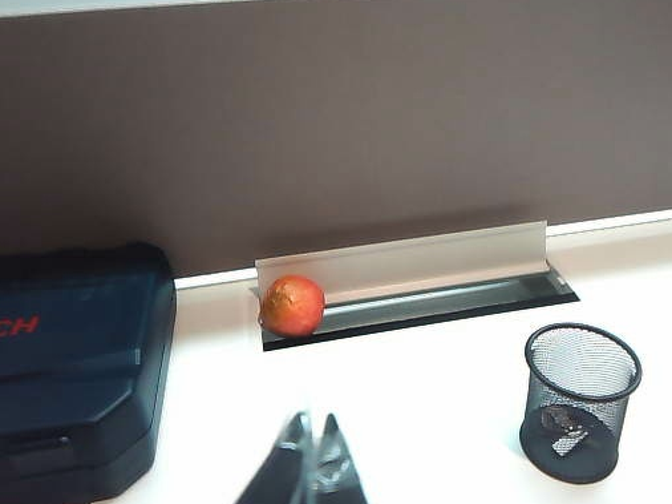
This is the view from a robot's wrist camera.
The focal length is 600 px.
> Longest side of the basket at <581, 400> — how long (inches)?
About 5.1 inches.
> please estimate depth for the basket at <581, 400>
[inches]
Roughly 18.1 inches from the viewpoint.
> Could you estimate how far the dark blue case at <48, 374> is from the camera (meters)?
It's 0.508 meters away.
